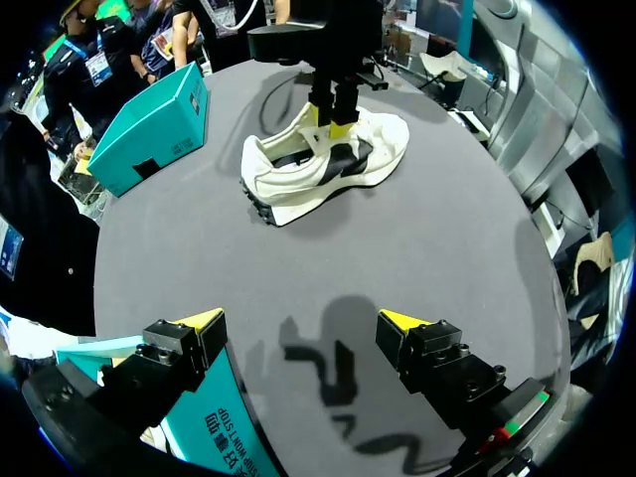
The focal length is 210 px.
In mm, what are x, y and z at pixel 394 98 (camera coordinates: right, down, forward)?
(211, -356, 422)

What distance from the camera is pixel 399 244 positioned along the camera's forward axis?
0.268 m

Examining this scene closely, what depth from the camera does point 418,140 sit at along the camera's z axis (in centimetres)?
35.1

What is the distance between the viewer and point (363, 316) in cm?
23.6

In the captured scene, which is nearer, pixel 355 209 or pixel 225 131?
pixel 355 209

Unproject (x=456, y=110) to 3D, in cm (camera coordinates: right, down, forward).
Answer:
(74.7, -65.5, 73.9)

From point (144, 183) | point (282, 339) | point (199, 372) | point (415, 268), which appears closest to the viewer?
point (199, 372)

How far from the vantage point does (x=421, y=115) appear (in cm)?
38.9

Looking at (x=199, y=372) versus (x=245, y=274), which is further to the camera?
(x=245, y=274)

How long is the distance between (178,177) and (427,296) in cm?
49.3

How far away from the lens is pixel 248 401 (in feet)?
0.647

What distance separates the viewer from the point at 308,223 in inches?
11.55

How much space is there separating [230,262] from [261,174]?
0.435 ft

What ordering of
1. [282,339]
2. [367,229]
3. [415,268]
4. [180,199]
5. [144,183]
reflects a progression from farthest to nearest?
[144,183] > [180,199] > [367,229] > [415,268] > [282,339]

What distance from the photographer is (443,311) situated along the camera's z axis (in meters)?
0.225

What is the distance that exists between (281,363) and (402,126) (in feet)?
1.293

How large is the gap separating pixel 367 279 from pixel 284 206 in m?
0.144

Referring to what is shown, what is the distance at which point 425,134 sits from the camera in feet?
1.177

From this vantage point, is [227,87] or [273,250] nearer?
[273,250]

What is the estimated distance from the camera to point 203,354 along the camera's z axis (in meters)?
0.072

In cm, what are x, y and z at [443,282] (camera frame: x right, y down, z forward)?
(17.9, 6.1, 24.0)

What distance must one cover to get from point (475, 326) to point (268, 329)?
0.930ft

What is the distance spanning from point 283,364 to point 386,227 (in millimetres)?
225
